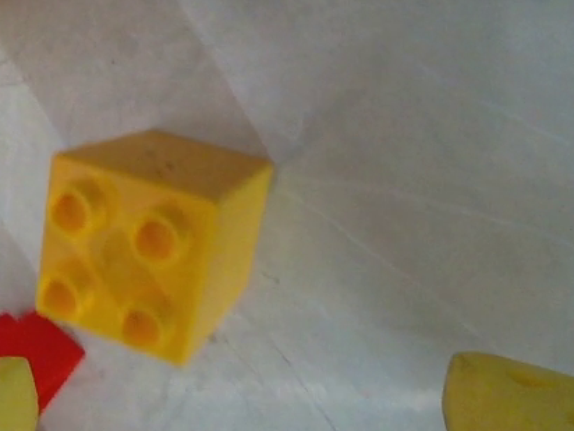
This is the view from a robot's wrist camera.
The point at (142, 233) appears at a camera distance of 8.8 centimetres.
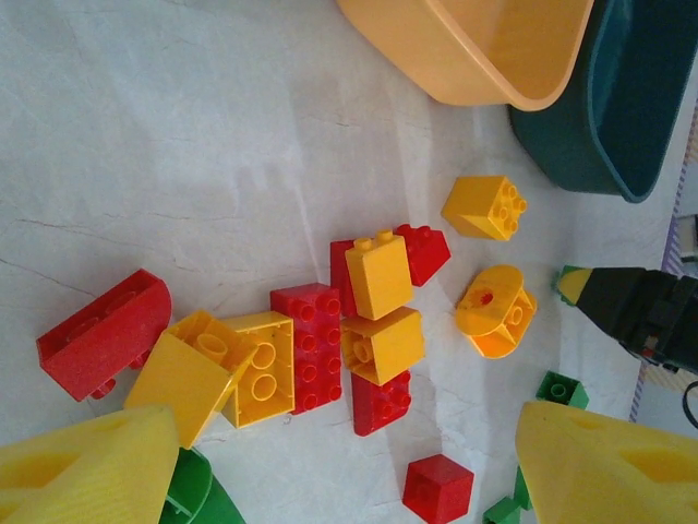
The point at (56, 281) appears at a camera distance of 16.6 centimetres.
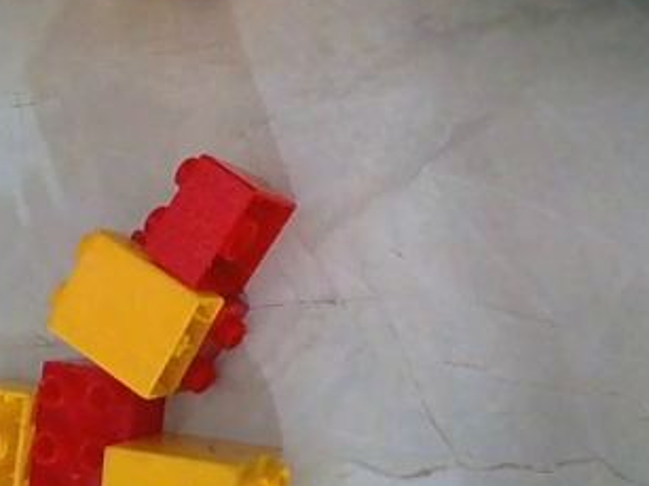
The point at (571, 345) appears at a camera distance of 21.7 centimetres.
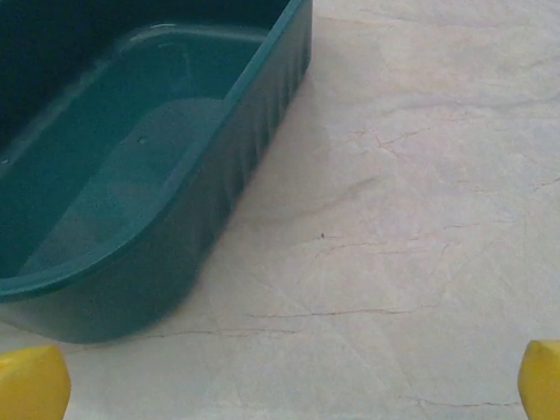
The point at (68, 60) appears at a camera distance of 28.2 centimetres.
